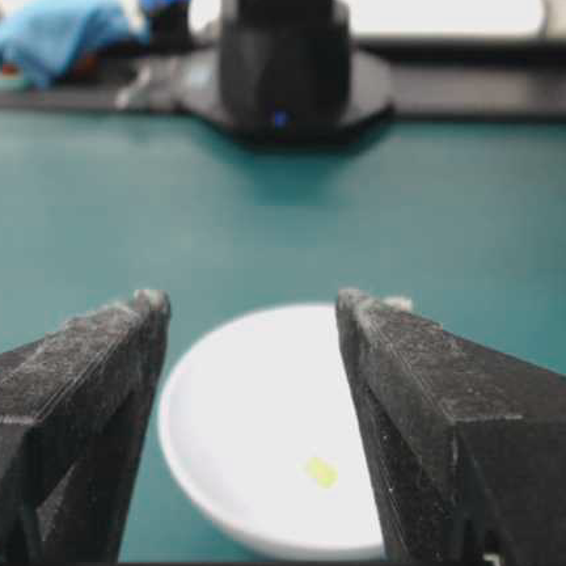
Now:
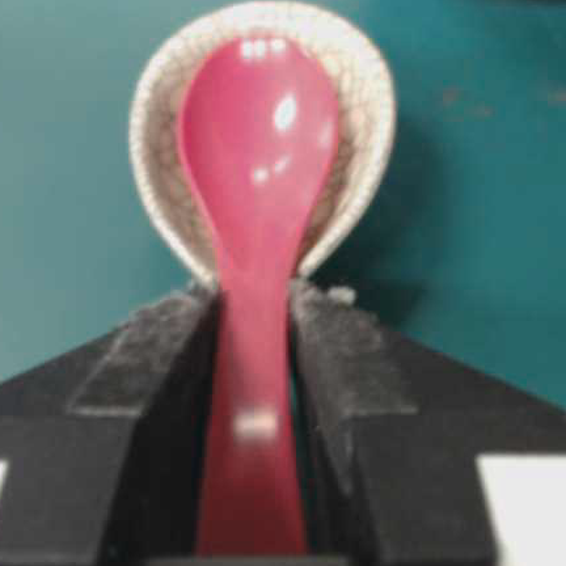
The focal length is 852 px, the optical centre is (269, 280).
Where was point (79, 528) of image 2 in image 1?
on the gripper
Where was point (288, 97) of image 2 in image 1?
out of view
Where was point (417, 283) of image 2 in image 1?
out of view
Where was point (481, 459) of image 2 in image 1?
on the gripper
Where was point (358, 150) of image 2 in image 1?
out of view
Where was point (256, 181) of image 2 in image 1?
out of view
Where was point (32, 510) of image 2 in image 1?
on the gripper
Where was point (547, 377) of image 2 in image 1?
out of view
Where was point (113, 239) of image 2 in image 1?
out of view
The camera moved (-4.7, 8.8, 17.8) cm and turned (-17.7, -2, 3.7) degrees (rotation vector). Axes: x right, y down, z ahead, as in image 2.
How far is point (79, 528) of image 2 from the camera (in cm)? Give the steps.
Same point in image 1: it moves with the camera, so can't triangulate
Depth by eye ≈ 7.1 cm
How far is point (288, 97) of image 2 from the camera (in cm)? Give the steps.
Same point in image 1: out of view, so can't triangulate
Depth by eye ≈ 20.1 cm
